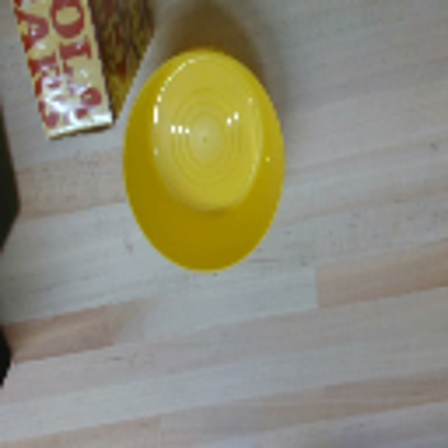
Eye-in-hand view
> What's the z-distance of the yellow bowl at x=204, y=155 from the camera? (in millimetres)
335 mm.
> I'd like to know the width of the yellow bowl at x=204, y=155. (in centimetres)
11.3 cm.
